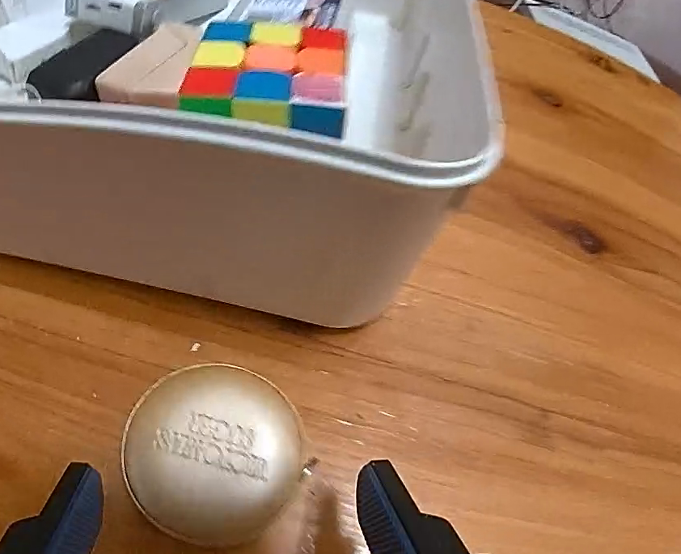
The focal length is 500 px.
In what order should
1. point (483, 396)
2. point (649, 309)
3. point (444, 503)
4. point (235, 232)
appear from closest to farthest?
point (235, 232), point (444, 503), point (483, 396), point (649, 309)

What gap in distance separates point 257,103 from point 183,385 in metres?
0.088

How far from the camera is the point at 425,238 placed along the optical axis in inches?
4.79

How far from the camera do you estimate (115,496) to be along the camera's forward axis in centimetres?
12.7

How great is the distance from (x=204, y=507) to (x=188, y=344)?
0.060m

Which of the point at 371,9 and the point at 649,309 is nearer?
the point at 649,309

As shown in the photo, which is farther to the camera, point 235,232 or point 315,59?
point 315,59

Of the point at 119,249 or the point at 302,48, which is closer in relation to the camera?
the point at 119,249

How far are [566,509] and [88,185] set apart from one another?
181 mm

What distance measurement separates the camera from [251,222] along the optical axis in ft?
0.390

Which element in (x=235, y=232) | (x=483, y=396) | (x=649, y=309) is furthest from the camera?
(x=649, y=309)

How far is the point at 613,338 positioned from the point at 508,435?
73mm

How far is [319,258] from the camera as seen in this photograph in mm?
128

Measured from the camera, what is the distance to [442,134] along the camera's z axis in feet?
0.503

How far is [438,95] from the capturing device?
0.564ft

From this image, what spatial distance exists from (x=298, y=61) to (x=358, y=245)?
80 millimetres

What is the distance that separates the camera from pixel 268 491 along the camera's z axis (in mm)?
120

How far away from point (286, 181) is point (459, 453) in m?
0.105

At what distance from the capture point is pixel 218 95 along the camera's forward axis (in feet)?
0.476

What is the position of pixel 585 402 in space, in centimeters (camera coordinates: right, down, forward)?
(9.7, 4.4, 17.2)

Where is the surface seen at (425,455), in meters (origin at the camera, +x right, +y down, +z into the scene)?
(0.029, 0.056, 0.152)

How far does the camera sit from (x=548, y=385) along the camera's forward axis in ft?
0.569

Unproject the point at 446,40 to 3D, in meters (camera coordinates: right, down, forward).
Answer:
(0.044, -0.090, 0.175)
